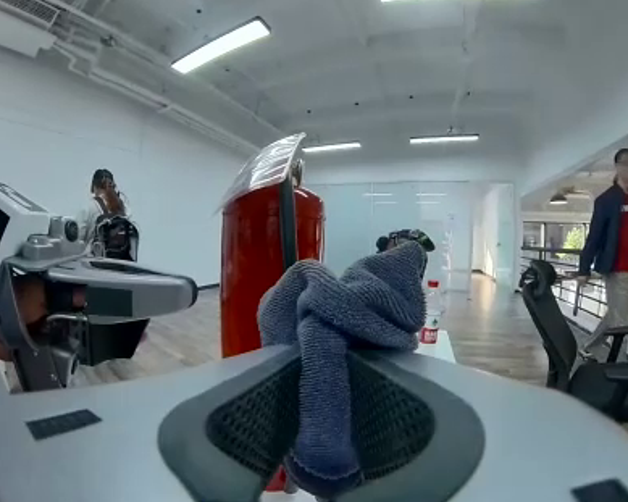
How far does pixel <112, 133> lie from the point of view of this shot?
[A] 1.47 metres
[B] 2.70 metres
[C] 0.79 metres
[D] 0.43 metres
B
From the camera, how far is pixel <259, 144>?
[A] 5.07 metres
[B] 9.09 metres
A
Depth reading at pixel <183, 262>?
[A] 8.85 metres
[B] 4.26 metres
B
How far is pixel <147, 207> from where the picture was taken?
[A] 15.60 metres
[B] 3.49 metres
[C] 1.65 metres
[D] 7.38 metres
B
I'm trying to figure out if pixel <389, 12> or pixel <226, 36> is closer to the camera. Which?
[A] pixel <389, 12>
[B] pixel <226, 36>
B
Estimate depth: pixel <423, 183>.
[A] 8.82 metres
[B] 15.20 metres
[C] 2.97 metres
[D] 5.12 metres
D
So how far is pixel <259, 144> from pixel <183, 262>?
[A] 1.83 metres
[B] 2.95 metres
B
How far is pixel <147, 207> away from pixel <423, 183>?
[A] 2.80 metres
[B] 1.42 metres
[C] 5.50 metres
C
